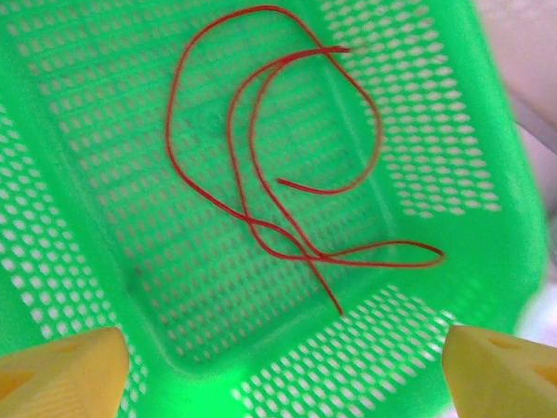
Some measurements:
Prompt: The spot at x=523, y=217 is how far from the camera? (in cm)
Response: around 21.0 cm

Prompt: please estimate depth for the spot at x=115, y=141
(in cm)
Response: around 21.7 cm

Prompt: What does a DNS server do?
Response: Translates domain names into IP addresses

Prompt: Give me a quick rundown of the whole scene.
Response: A green plastic basket with perforated sides and base fills most of the view, with a thin red cord lying in loose loops inside it. Two yellowish gripper fingers show at the bottom left and right corners. The area outside the basket on the right is pale and blurry.

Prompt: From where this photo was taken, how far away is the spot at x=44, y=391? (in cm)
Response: around 6.4 cm

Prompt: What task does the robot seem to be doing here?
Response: It looks like it's picking up or placing a thin red cord in a plastic basket.

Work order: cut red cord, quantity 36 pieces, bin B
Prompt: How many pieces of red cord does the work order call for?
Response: The work order calls for 36 pieces.

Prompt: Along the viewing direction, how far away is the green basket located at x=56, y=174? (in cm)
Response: around 20.0 cm

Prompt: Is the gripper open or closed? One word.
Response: Open

